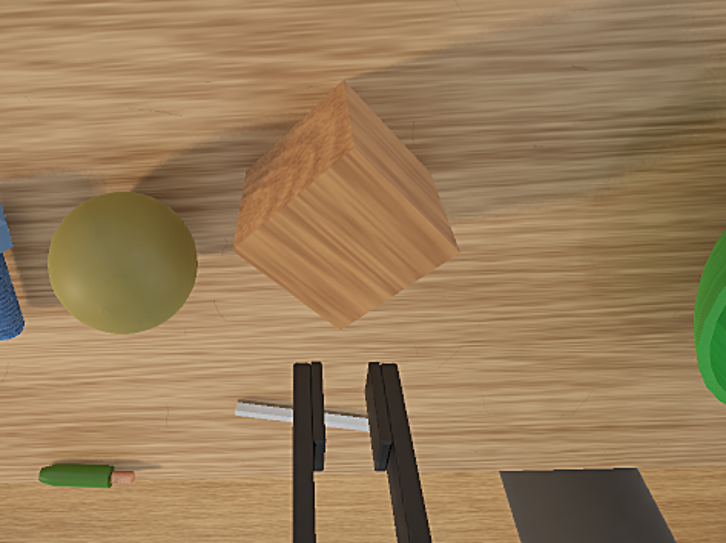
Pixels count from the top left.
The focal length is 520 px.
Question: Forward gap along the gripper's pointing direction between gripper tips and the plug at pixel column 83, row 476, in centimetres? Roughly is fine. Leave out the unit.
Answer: 6

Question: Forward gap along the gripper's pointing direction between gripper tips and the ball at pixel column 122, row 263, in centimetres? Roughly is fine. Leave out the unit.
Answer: 3

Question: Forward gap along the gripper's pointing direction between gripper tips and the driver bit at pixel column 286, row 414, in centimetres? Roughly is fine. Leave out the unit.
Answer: 6

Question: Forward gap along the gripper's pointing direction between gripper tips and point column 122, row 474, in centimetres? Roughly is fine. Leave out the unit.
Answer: 6

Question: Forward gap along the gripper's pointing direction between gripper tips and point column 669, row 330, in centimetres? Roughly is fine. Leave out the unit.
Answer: 6

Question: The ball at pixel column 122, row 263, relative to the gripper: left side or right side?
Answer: left

